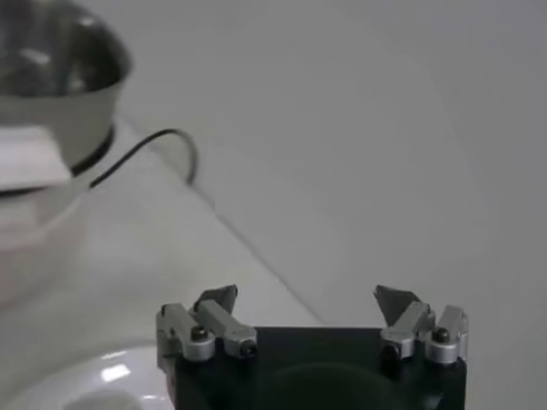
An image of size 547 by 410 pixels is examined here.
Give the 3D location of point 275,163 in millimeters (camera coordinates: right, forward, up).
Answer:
(3, 478, 54)

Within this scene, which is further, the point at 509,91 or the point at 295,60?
the point at 295,60

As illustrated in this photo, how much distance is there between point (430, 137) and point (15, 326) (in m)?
0.41

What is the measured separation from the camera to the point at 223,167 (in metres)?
0.53

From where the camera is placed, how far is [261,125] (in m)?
0.47

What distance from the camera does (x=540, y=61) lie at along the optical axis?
0.943ft

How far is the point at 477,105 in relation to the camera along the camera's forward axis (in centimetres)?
32.6

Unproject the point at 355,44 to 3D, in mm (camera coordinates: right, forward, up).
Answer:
(88, 385, 172)

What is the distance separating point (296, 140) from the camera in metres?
0.45

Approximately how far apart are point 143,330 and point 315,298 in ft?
0.73

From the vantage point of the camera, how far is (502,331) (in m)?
0.34

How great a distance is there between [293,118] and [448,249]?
0.759 feet

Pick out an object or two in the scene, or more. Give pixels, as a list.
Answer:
- black cable [139, 146]

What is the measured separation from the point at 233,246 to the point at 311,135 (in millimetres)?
176

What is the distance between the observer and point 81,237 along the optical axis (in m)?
0.39

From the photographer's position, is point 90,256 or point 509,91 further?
point 90,256

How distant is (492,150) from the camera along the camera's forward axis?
0.32m

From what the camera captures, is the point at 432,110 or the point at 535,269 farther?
the point at 432,110
